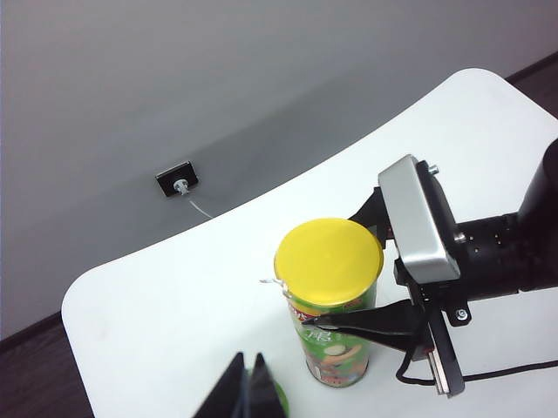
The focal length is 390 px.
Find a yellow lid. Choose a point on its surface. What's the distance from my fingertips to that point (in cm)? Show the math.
Where the fingertips would meet: pixel (247, 368), depth ≈ 9.5 cm
Yellow lid: pixel (330, 257), depth ≈ 27.7 cm
Ahead = object depth − fingertip depth = 27.7 − 9.5 = 18.2 cm
Right of the fingertips ≈ 4.0 cm
Down from the fingertips ≈ -0.5 cm
Distance = √(ahead² + right² + down²) = √(18.2² + 4.0² + (-0.5)²) = 18.6 cm
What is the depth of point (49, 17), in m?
0.58
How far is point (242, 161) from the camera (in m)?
1.05
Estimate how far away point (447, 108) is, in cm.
61.4
